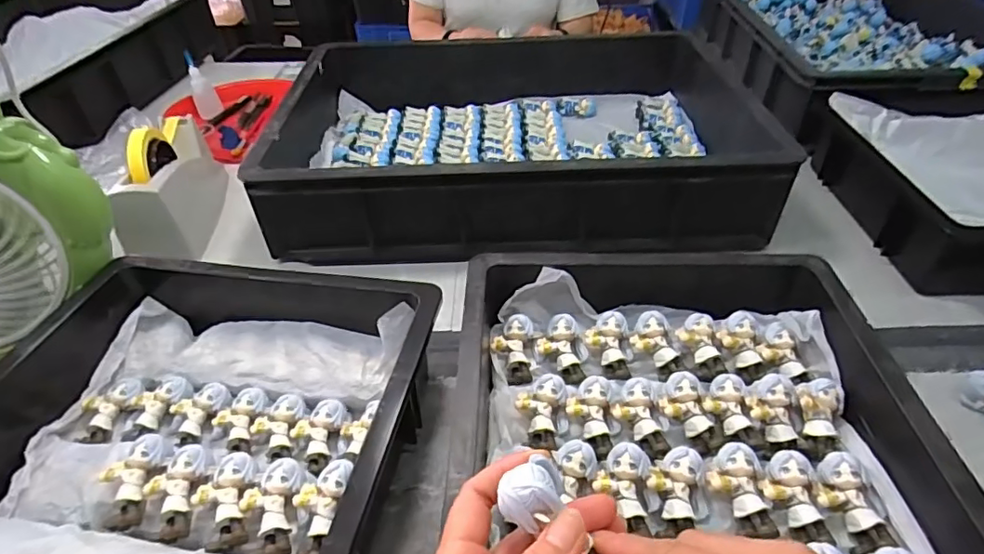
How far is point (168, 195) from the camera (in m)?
0.643
